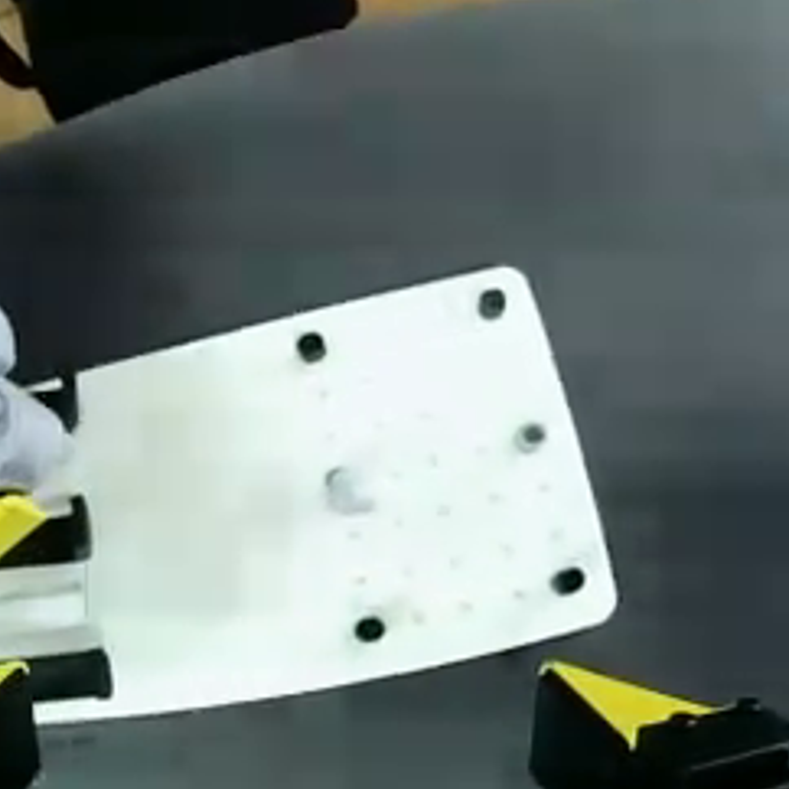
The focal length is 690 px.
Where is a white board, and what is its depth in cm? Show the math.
Location: (285, 500)
Edges: (214, 340), (302, 691)
Span in the image = √((302 - 214)² + (691 - 340)²) = 362 px
Actual span ≈ 15.8 cm
Depth = focal length × actual span / span in the image = 690 × 15.8 / 362 = 30.1 cm
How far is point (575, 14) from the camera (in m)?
0.342
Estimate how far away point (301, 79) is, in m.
0.355
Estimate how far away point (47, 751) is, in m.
0.278
